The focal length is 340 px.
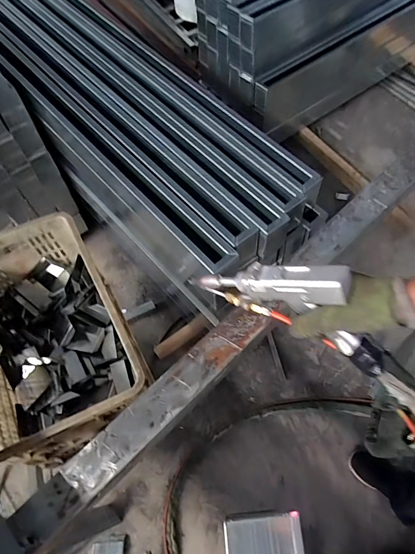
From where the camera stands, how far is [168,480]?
108.7cm

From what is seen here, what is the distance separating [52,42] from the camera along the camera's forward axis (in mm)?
1298

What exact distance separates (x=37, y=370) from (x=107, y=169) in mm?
562

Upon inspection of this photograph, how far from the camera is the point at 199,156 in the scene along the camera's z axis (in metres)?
1.009

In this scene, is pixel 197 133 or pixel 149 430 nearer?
pixel 149 430

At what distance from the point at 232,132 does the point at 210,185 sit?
0.201m

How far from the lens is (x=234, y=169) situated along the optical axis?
0.988m

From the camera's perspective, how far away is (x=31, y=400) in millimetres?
854

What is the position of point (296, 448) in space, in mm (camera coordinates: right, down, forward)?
(325, 632, 1122)

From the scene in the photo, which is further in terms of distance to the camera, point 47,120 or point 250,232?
point 47,120

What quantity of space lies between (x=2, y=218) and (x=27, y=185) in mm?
154

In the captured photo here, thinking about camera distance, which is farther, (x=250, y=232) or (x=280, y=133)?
(x=280, y=133)

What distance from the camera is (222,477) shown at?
1.092 metres

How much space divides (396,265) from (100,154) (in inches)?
55.62

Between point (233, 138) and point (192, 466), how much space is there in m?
1.049

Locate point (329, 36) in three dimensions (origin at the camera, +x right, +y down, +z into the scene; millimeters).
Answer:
(591, -1084, 1860)

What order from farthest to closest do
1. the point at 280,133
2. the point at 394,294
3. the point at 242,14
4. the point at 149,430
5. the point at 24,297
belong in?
the point at 280,133, the point at 242,14, the point at 24,297, the point at 149,430, the point at 394,294

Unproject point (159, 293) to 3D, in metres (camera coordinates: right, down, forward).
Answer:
(-0.196, 0.098, 1.501)

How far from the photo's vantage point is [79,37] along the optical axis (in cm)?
130.1

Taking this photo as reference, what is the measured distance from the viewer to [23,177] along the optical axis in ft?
4.273

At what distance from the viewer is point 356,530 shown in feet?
3.155

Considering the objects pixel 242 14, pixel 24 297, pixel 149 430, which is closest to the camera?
pixel 149 430

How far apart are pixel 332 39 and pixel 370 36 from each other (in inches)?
11.06
